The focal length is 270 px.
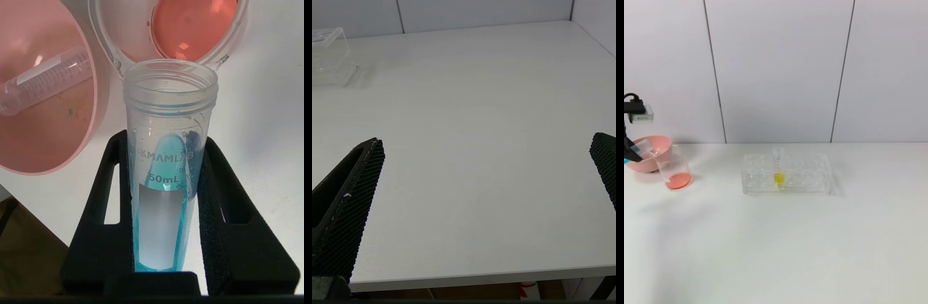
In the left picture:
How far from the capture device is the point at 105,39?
0.257 meters

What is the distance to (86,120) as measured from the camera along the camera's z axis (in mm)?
270

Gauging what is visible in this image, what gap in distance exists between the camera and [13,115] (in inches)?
10.44

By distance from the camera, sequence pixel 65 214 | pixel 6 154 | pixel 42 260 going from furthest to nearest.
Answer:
pixel 42 260
pixel 65 214
pixel 6 154

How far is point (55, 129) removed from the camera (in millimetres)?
278

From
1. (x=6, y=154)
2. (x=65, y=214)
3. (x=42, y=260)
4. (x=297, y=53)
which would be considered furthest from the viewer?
(x=42, y=260)

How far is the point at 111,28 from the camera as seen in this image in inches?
9.86

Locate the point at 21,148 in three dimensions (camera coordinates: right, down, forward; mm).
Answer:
(-126, -4, 256)

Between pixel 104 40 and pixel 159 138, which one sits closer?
pixel 159 138

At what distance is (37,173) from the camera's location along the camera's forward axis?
0.731ft

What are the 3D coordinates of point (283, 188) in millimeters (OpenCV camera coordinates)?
(117, 32, 247)

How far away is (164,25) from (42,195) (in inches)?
9.82

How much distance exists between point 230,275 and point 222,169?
0.044m

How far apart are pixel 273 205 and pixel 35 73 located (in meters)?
0.243

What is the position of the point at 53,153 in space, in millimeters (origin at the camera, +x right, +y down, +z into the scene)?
(-94, 2, 256)

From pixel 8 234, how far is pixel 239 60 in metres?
1.612

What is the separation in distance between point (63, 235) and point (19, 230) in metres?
1.283

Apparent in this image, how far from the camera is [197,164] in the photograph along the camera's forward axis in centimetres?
10.9

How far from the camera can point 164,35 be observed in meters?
0.236

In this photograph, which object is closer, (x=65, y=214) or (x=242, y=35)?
(x=242, y=35)

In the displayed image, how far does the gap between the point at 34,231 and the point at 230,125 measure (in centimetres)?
142.0

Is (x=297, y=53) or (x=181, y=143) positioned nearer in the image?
(x=181, y=143)

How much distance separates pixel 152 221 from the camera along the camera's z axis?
11.6cm
